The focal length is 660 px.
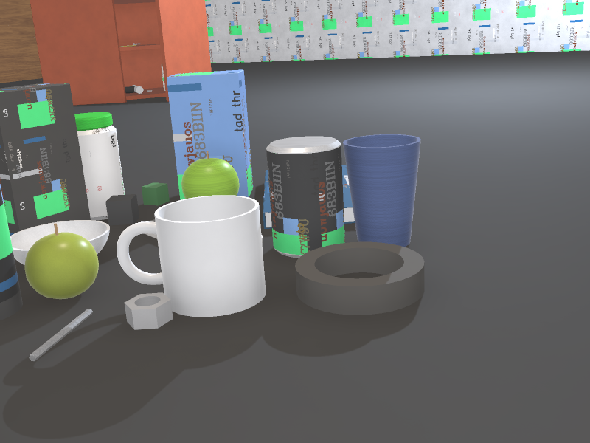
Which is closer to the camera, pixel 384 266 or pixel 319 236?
pixel 384 266

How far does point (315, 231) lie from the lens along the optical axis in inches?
25.28

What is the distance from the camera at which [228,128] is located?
87.2 centimetres

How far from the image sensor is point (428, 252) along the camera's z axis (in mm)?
647

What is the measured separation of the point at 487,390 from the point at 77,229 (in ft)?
1.585

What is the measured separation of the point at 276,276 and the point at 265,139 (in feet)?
2.581

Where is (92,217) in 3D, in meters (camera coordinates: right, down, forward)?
(-0.254, -0.005, 0.831)

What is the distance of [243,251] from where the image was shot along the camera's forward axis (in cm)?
53.1

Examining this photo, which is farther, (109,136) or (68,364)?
(109,136)

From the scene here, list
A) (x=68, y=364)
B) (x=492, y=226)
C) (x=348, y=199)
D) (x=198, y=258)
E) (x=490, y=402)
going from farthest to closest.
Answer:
1. (x=348, y=199)
2. (x=492, y=226)
3. (x=198, y=258)
4. (x=68, y=364)
5. (x=490, y=402)

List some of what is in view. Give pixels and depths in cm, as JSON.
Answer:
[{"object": "mug", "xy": [204, 254], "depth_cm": 51.8}, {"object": "nut", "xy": [148, 311], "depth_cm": 51.4}, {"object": "box", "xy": [211, 122], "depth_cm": 87.1}]

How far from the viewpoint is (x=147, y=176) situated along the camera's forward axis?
3.561ft

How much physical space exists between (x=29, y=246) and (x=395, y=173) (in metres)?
0.385

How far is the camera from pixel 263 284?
0.563 meters

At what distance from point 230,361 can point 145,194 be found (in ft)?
1.587

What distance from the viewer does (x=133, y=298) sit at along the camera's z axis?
53.5 centimetres

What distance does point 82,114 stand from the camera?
0.839 m

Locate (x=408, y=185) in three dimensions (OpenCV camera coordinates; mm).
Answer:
(111, -35, 645)
